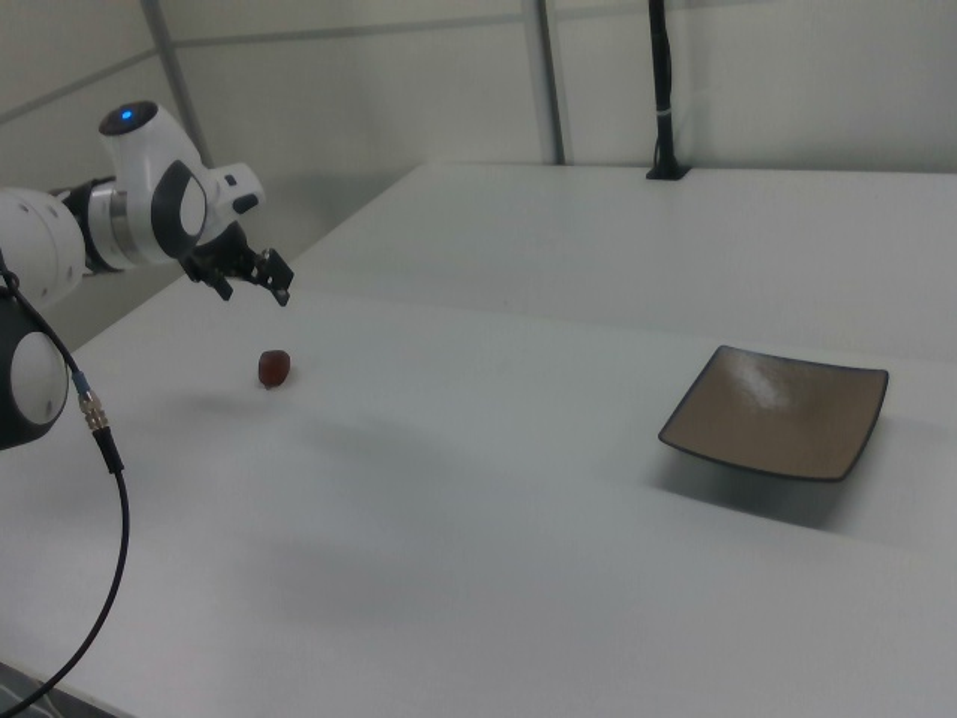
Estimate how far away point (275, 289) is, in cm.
124.9
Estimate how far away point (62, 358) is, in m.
0.69
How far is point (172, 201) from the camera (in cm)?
99.9
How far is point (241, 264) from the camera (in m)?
1.21
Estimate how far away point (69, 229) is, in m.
0.79
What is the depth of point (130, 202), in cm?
99.1
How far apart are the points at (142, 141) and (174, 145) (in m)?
0.04
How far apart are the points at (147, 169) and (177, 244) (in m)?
0.09
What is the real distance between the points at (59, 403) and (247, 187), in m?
0.52
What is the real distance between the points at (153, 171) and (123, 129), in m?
0.06
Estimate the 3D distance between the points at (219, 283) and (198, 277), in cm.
3.1
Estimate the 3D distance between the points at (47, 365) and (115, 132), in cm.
43.5
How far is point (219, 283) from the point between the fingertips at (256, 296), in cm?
5.5
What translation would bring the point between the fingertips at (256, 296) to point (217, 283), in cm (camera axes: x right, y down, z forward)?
-5.1, -1.8, -1.8
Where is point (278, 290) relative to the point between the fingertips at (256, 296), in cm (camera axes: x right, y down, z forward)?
4.2, -0.5, -4.5
